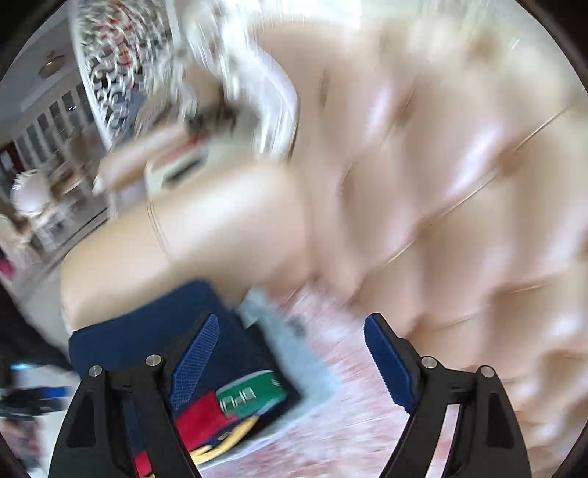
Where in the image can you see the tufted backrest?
(459, 184)

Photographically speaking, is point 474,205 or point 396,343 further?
point 474,205

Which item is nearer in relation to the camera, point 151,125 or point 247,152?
point 247,152

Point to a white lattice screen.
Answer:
(121, 63)

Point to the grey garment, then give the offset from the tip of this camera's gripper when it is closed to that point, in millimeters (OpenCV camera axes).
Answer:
(294,353), offset (4, 109, 180)

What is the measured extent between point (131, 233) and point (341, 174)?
1.164ft

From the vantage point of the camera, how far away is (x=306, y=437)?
0.862ft

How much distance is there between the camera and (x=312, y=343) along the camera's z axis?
367mm

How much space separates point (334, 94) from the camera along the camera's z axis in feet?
0.911

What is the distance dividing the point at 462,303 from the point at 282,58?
0.505m

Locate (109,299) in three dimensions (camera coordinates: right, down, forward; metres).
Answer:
(-0.293, 0.074, 0.273)

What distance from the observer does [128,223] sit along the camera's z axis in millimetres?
302

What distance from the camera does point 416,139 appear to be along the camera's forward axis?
0.731ft

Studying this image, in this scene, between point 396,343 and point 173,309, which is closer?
point 396,343

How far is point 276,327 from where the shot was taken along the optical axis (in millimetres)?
337

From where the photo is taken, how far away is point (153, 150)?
0.834m

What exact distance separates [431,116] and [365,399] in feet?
1.394

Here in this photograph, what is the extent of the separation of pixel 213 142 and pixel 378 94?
0.745m

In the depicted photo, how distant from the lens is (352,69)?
23.5 centimetres

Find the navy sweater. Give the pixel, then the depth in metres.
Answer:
[147, 331], 0.226 metres

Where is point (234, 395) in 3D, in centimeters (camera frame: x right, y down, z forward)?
(-5.2, 13.1, 17.5)
